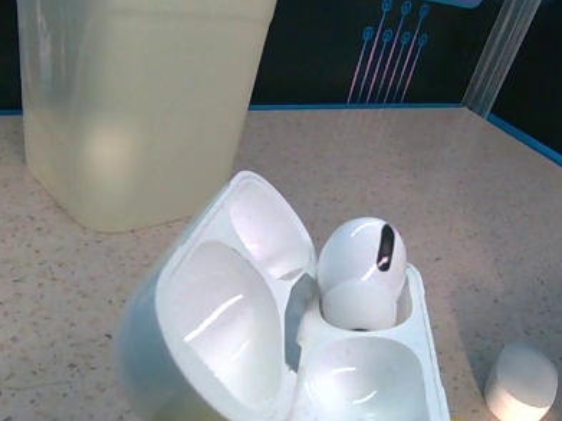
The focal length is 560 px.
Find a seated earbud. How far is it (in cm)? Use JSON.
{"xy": [362, 259], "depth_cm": 8.9}
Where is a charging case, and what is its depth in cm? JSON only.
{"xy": [229, 352], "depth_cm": 6.2}
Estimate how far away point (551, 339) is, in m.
0.436
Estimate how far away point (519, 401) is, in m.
0.331
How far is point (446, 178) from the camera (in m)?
0.632
